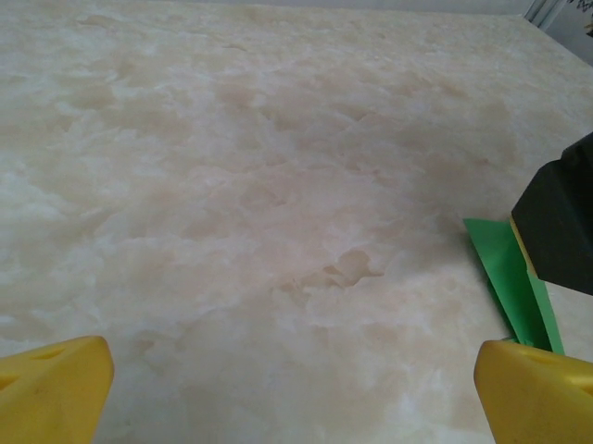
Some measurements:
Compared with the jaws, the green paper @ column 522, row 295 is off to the right.
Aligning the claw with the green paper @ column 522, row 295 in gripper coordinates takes 17.2 cm right and 9.5 cm down.
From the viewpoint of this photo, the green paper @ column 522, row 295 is 27.1 cm away.
